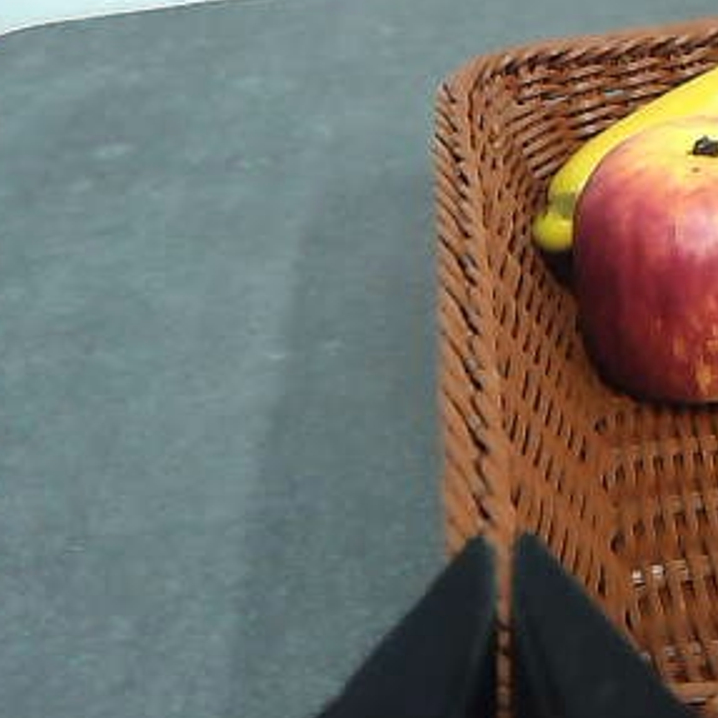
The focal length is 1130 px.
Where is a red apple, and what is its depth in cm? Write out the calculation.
Location: (711, 231)
Opposite edges: (706, 118), (706, 401)
Apparent size = 401 - 118 = 283 px
True size ~ 7.4 cm
Distance = focal length * true size / apparent size = 1130 * 7.4 / 283 = 29.5 cm
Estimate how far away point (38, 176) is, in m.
0.505
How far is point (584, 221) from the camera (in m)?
0.297
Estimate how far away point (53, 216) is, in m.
0.467
